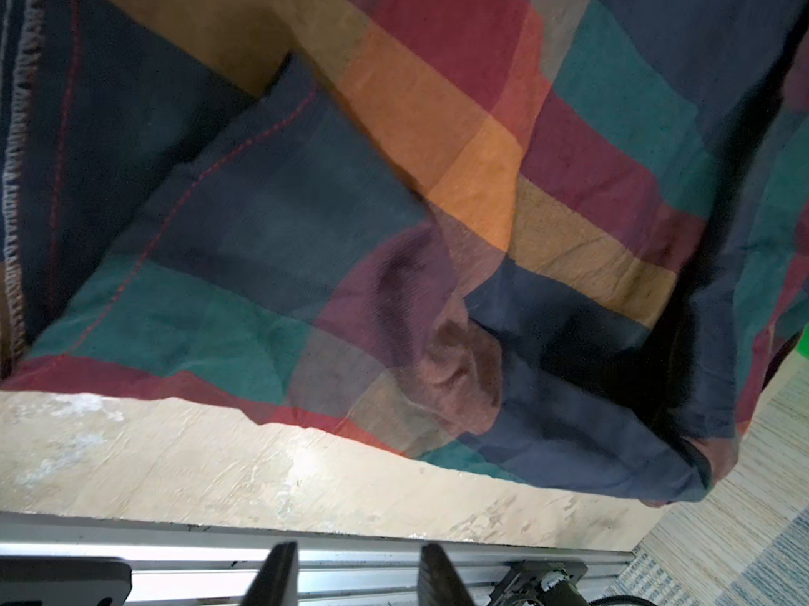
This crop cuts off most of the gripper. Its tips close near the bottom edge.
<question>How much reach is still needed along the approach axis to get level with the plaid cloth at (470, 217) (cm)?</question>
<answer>11.9</answer>
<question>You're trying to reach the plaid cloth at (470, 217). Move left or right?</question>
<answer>right</answer>
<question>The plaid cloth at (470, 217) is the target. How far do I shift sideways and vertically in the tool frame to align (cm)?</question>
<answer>right by 5.1 and up by 4.7</answer>
